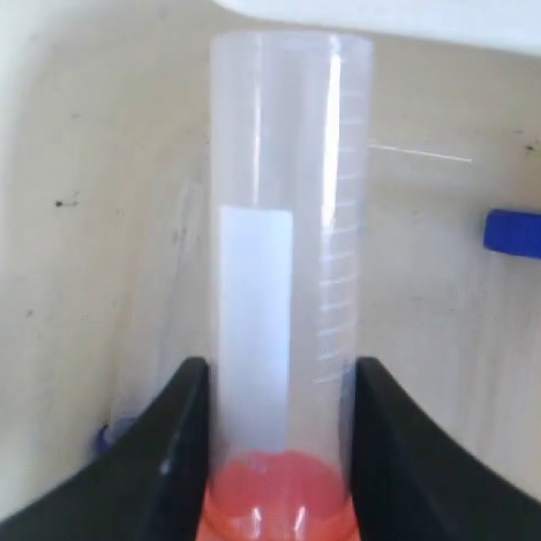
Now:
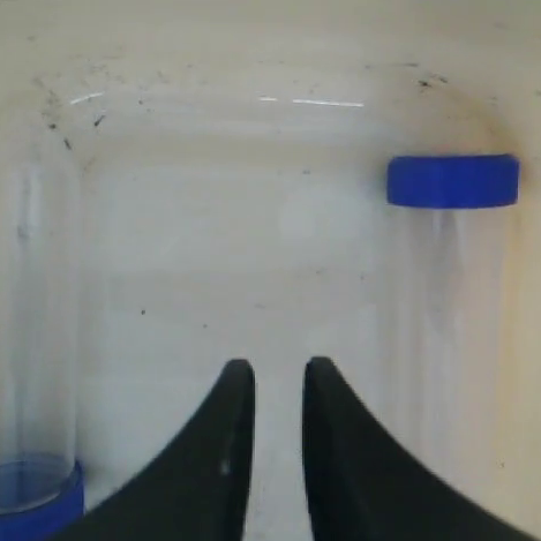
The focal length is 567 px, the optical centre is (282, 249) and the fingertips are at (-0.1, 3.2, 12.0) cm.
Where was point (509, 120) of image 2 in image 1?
out of view
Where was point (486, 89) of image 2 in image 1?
out of view
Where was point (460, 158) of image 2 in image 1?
out of view
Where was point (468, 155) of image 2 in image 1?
out of view
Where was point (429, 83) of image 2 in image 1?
[534, 148]
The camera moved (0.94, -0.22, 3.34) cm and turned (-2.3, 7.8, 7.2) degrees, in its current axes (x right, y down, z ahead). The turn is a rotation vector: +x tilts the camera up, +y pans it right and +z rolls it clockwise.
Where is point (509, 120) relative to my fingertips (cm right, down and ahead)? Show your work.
In image 1: out of view, so can't triangulate
Estimated depth ≈ 14.7 cm
Right of the camera = (x - centre x) · depth / focal length = (509 - 282) · 14.7 / 567 = 5.9 cm
Down from the camera = (y - centre y) · depth / focal length = (120 - 249) · 14.7 / 567 = -3.3 cm
Offset = (right, down, depth) - fingertips = (5.9, -3.3, 14.7) - (-0.1, 3.2, 12.0) = (6.0, -6.5, 2.7) cm
Would the fingertips close on that exact spot? no
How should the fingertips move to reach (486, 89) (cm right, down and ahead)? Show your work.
In image 1: out of view, so can't triangulate
Estimated depth ≈ 14.4 cm
Right of the camera = (x - centre x) · depth / focal length = (486 - 282) · 14.4 / 567 = 5.2 cm
Down from the camera = (y - centre y) · depth / focal length = (89 - 249) · 14.4 / 567 = -4.1 cm
Offset = (right, down, depth) - fingertips = (5.2, -4.1, 14.4) - (-0.1, 3.2, 12.0) = (5.3, -7.3, 2.4) cm
Would the fingertips close on that exact spot? no
